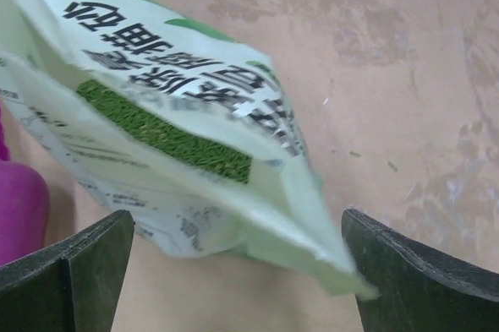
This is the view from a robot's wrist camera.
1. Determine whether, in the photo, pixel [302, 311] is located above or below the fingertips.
Below
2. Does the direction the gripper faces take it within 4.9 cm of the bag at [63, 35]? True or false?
False
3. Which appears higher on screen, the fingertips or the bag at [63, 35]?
The bag at [63, 35]
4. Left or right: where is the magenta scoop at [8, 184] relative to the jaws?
Left
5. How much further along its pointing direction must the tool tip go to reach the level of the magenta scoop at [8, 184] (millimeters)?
89 mm
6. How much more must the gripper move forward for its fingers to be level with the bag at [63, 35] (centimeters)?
7.0 cm
